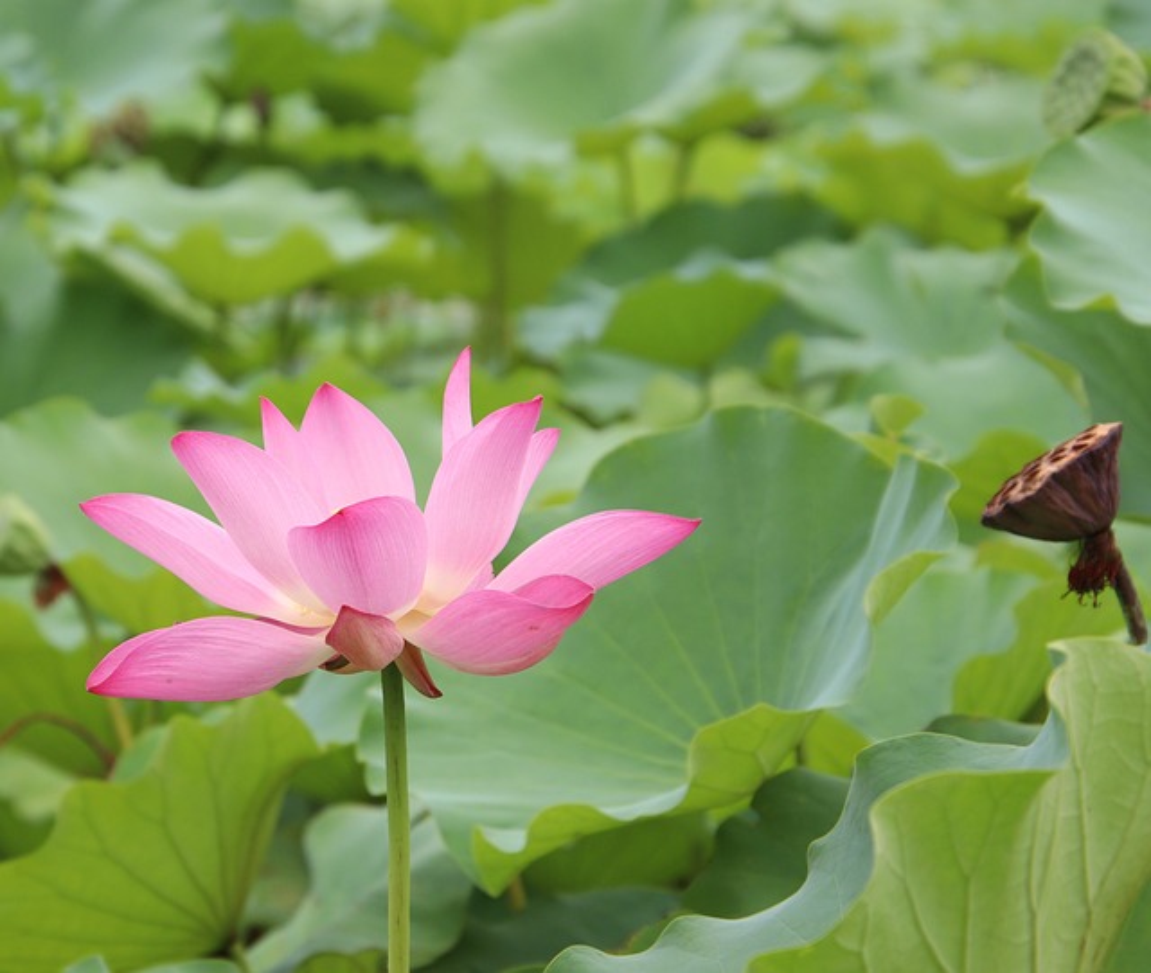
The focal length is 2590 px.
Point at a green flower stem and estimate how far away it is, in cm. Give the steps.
Location: (398, 817)
Edge pixels: (391, 666), (401, 972)
Size in the image = √((401 - 391)² + (972 - 666)²) = 306 px
Actual size ≈ 11.5 cm
Distance from the camera = focal length × actual size / size in the image = 2590 × 11.5 / 306 = 97.3 cm
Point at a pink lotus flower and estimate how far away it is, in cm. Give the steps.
Location: (362, 551)
Edge pixels: (92, 518), (696, 524)
Size in the image = √((696 - 92)² + (524 - 518)²) = 604 px
Actual size ≈ 22.3 cm
Distance from the camera = focal length × actual size / size in the image = 2590 × 22.3 / 604 = 95.6 cm
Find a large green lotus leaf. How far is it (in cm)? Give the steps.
Location: (686, 641)
Edge pixels: (448, 840), (918, 463)
Size in the image = √((918 - 448)² + (840 - 463)²) = 603 px
Actual size ≈ 30.0 cm
Distance from the camera = focal length × actual size / size in the image = 2590 × 30.0 / 603 = 128.9 cm
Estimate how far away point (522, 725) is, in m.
1.292
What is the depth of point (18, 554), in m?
1.562
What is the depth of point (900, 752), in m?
1.026
